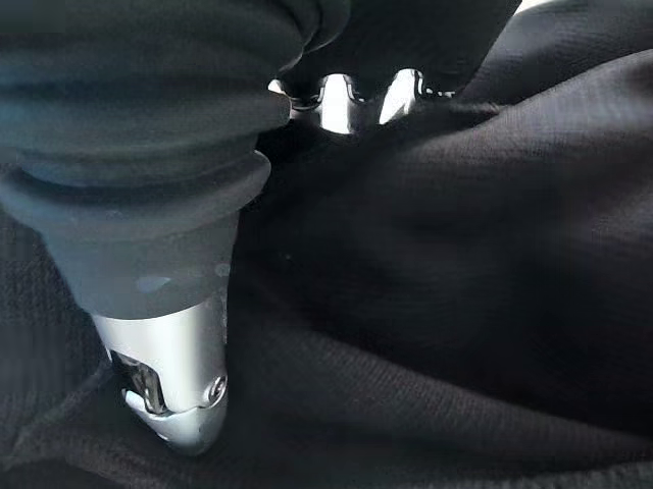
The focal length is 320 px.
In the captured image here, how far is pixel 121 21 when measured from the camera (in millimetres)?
68

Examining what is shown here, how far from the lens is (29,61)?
0.075 meters

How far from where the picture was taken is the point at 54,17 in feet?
0.226

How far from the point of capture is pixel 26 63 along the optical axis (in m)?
0.075
